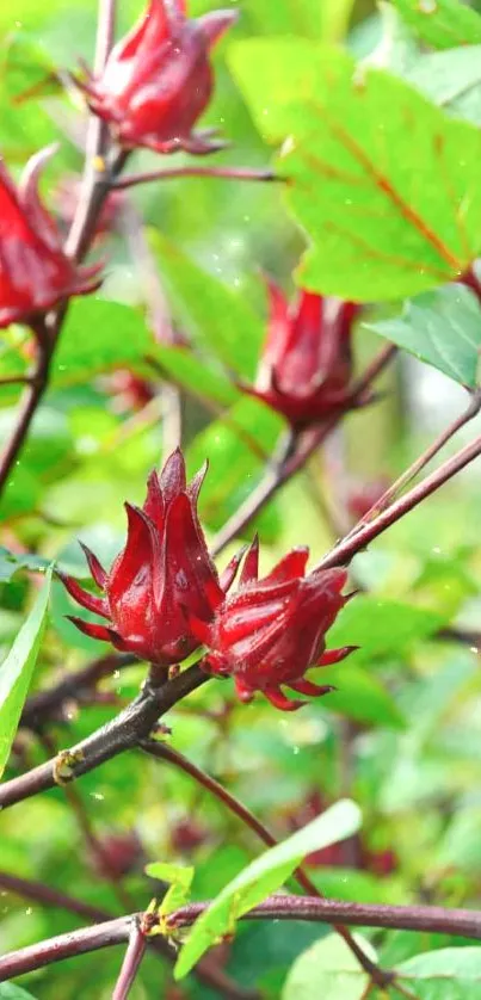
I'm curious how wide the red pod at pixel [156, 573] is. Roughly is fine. Close to 3 centimetres.
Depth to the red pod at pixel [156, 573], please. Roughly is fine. Approximately 43 centimetres.
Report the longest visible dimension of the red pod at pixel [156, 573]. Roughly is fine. I make the red pod at pixel [156, 573] about 5 centimetres.
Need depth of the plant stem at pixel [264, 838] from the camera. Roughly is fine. Close to 48 centimetres.
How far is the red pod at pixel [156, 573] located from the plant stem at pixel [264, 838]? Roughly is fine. I'd say 9 centimetres.
